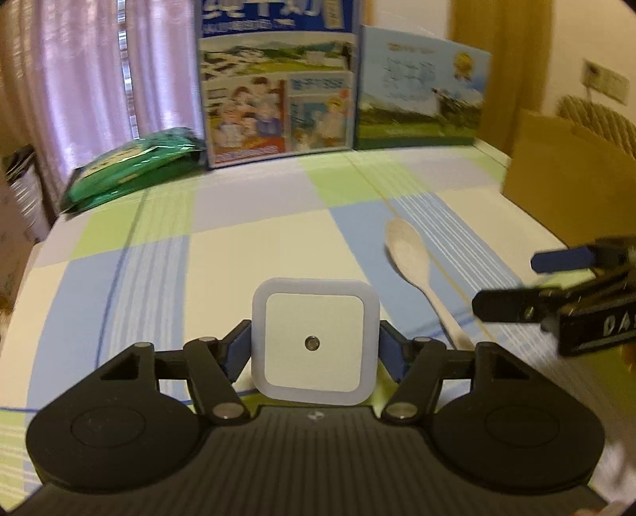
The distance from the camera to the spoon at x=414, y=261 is 24.5 centimeters.
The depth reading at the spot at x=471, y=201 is 34.2 centimeters.
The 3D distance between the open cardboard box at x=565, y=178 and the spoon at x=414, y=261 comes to 23.6 centimeters.
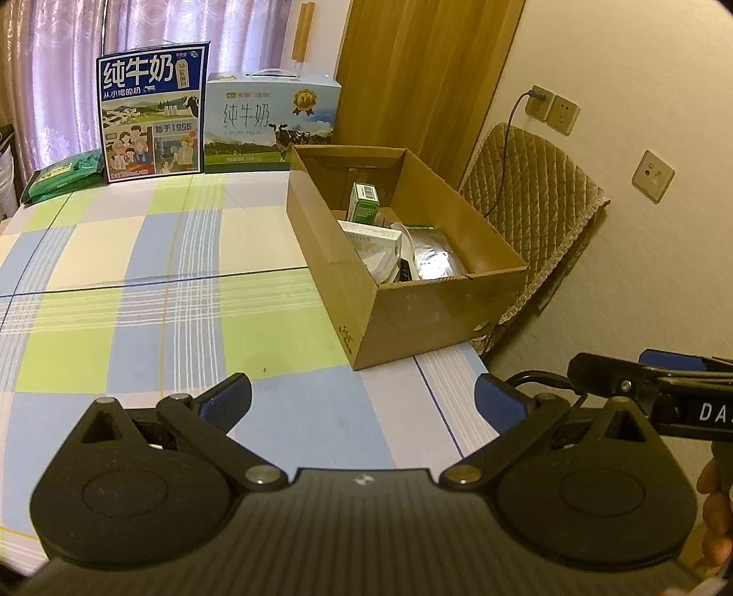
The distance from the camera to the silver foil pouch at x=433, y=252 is 48.2 centimeters.
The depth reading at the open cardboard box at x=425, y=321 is 36.6 centimeters.
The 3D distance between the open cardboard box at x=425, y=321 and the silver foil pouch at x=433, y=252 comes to 14.9 centimeters.
